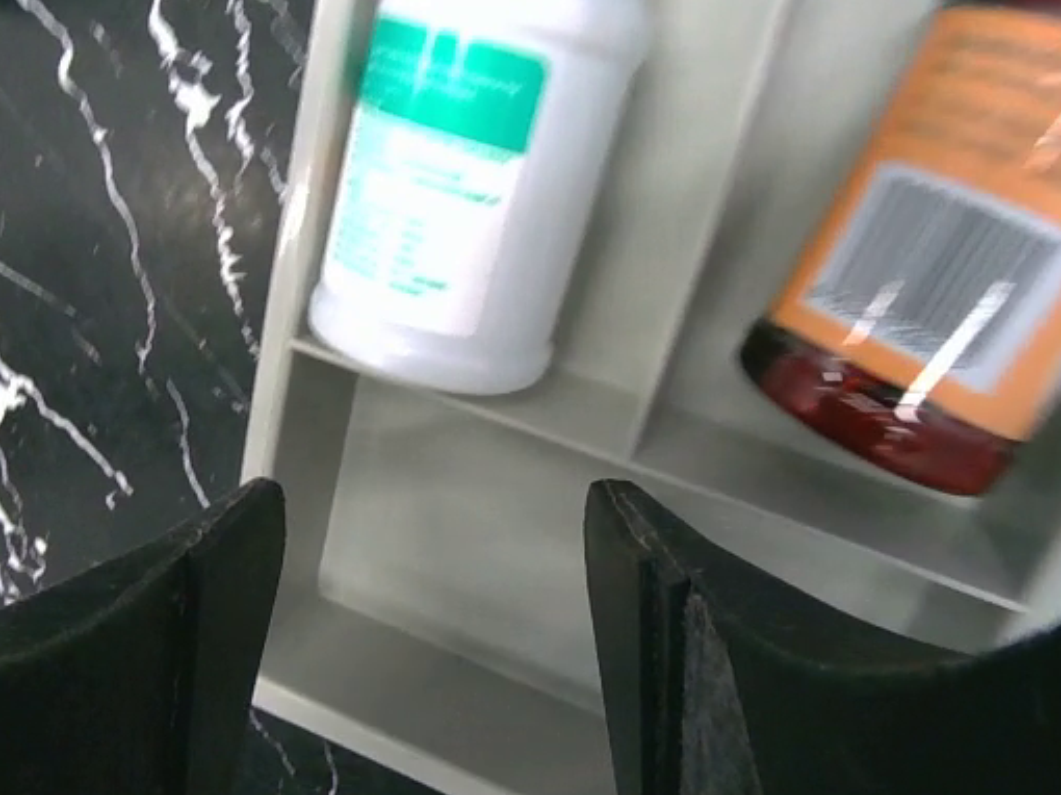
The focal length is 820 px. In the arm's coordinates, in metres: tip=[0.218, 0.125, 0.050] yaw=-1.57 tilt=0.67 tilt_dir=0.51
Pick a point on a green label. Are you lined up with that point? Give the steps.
Green label: at (437, 80)
Spot straight below the gripper: (497, 430)
Error right in the picture: about 0.004 m
Error up in the picture: about 0.070 m
Picture right, in the arm's axes = (cos(yaw), sin(yaw)) = (cos(-1.57), sin(-1.57)) = (0.001, -1.000)
Picture up, in the arm's axes = (-sin(yaw), cos(yaw)) = (1.000, 0.001)
Move = error right * picture right + error up * picture up = 0.004 * (0.001, -1.000) + 0.070 * (1.000, 0.001) = (0.070, -0.004) m
Goal = tip + move = (0.218, 0.125) + (0.070, -0.004) = (0.288, 0.121) m
Distance to move = sqrt(0.070^2 + (-0.004)^2) = 0.070 m
Lined up (within 0.02 m)? 0.070 >= 0.02, so no
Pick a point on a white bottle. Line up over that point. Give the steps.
White bottle: at (510, 30)
Spot straight below the gripper: (497, 430)
Error right in the picture: about 0.015 m
Error up in the picture: about 0.076 m
Picture right, in the arm's axes = (cos(yaw), sin(yaw)) = (cos(-1.57), sin(-1.57)) = (0.001, -1.000)
Picture up, in the arm's axes = (-sin(yaw), cos(yaw)) = (1.000, 0.001)
Move = error right * picture right + error up * picture up = 0.015 * (0.001, -1.000) + 0.076 * (1.000, 0.001) = (0.076, -0.015) m
Goal = tip + move = (0.218, 0.125) + (0.076, -0.015) = (0.294, 0.110) m
Distance to move = sqrt(0.076^2 + (-0.015)^2) = 0.077 m
Already lined up (within 0.02 m)? 0.077 >= 0.02, so no
